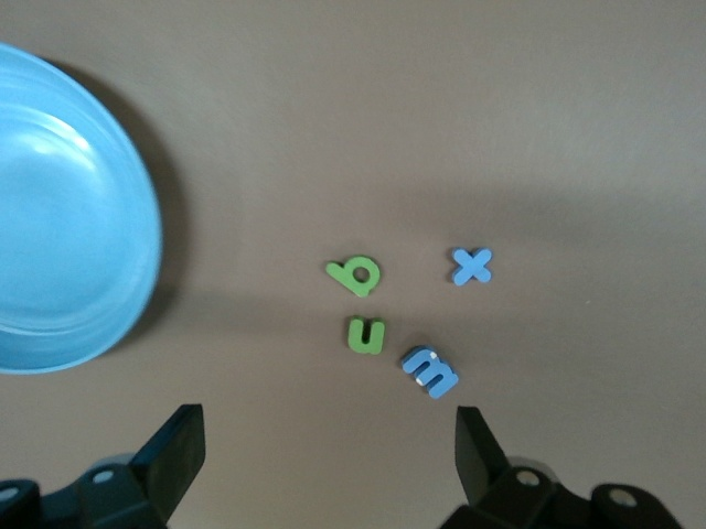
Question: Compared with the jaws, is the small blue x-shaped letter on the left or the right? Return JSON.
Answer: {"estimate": "right"}

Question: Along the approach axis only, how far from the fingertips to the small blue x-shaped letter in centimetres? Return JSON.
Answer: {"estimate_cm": 11.7}

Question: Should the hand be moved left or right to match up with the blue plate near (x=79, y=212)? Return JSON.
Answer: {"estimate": "left"}

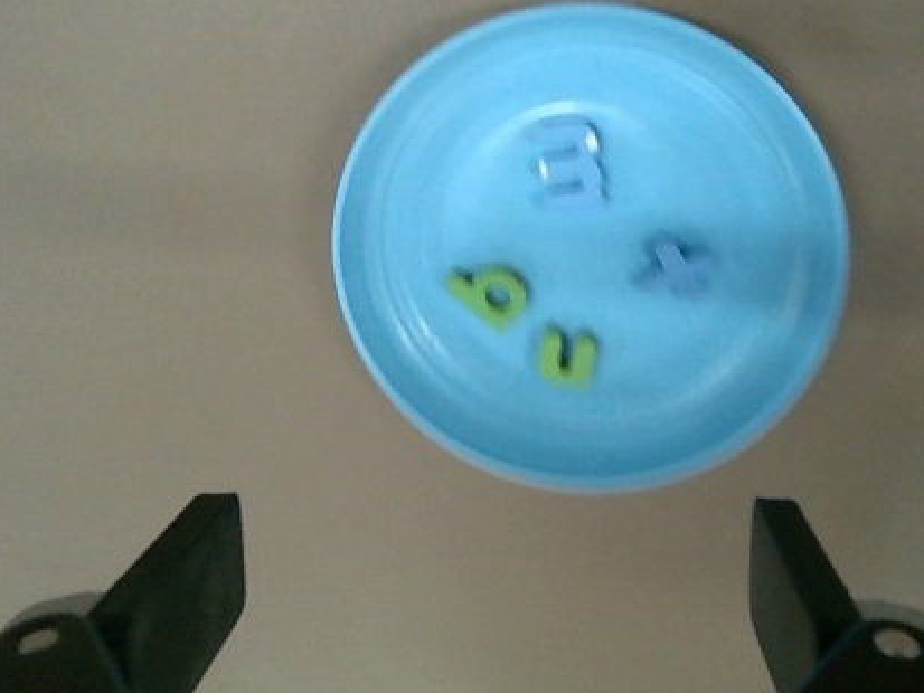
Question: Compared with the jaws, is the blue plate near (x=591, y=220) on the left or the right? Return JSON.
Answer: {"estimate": "right"}

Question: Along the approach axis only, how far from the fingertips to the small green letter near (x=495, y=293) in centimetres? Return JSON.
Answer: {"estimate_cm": 20.5}

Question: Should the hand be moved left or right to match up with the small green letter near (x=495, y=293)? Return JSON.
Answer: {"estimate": "left"}

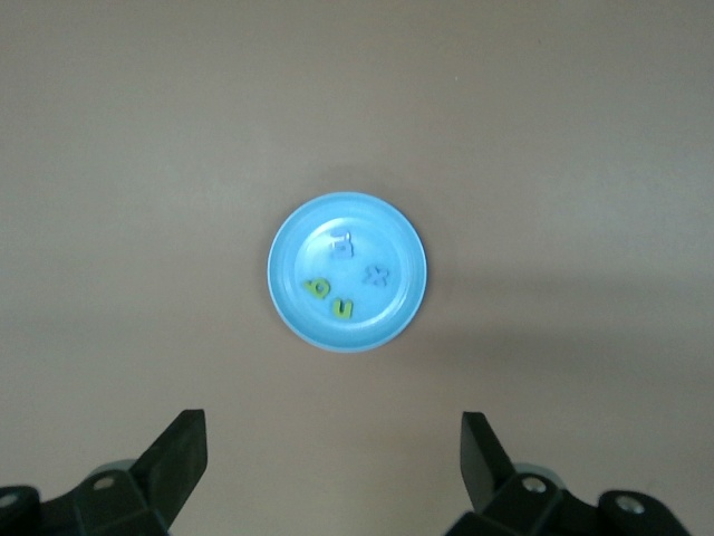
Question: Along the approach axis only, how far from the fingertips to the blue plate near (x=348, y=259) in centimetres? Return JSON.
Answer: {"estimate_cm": 40.2}

